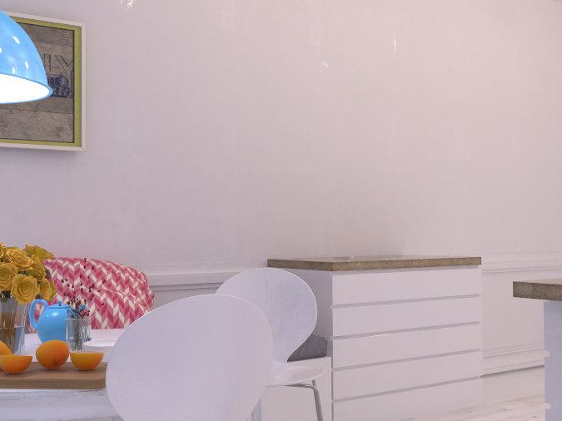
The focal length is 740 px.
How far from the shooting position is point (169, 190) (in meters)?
3.97

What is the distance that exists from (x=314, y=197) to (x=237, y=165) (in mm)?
538

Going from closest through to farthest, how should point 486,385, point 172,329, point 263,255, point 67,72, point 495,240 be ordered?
point 172,329
point 67,72
point 263,255
point 486,385
point 495,240

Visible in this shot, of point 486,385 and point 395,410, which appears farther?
point 486,385

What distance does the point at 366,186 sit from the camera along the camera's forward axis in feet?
15.2

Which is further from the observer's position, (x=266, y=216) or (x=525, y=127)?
(x=525, y=127)

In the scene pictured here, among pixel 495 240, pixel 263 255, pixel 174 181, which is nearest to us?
pixel 174 181

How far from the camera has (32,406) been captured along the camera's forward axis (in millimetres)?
1767

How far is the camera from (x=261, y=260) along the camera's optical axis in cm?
423

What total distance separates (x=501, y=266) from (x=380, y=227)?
1.11 m

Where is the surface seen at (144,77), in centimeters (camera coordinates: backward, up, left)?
(-392, 69, 71)

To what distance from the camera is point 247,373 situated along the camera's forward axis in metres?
1.86

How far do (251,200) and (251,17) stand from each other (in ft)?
3.42

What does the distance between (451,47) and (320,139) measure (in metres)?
1.30

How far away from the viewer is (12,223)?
3.57 meters

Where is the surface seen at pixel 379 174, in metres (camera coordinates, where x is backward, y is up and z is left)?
(-4.68, 0.23, -0.63)

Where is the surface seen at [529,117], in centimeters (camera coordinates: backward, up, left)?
(-542, 70, -186)

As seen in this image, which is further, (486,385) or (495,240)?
(495,240)

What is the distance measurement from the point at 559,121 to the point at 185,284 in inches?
130

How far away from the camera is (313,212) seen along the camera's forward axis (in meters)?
4.42

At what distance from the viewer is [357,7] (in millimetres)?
4635

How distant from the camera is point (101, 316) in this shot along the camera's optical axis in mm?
3260

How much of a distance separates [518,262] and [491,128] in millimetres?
997
